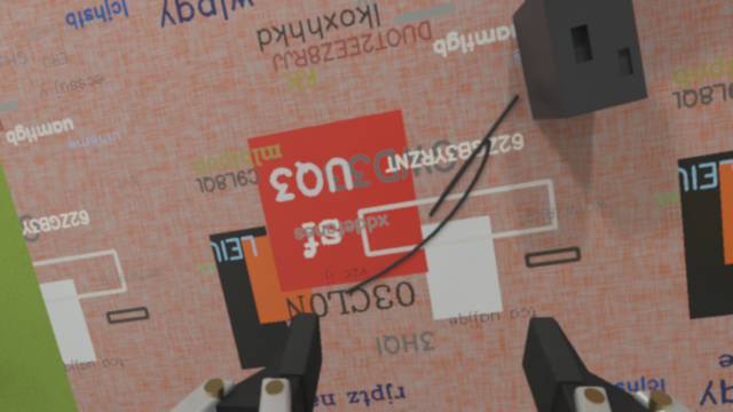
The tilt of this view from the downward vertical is 12 deg.
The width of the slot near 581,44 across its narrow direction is 9 millimeters.
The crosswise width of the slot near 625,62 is 6 millimeters.
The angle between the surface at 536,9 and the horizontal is 90 deg.
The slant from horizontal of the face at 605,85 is 0 deg.
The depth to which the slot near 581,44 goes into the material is 8 millimeters.
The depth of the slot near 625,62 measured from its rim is 3 millimeters.
